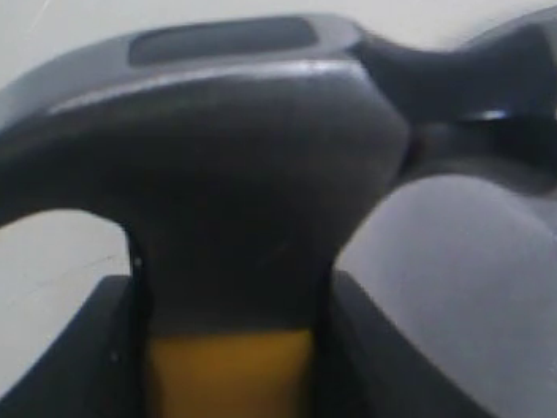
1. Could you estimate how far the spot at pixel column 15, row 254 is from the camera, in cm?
About 59.1 cm.
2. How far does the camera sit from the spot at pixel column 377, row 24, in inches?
About 17.4 in from the camera.
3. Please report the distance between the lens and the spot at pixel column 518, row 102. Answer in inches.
Depth: 3.3 in.
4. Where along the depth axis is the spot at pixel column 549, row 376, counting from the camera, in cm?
Its depth is about 30.5 cm.
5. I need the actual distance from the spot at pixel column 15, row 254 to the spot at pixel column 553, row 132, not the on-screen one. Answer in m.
That's roughly 0.559 m.
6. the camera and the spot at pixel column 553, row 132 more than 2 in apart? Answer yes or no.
yes
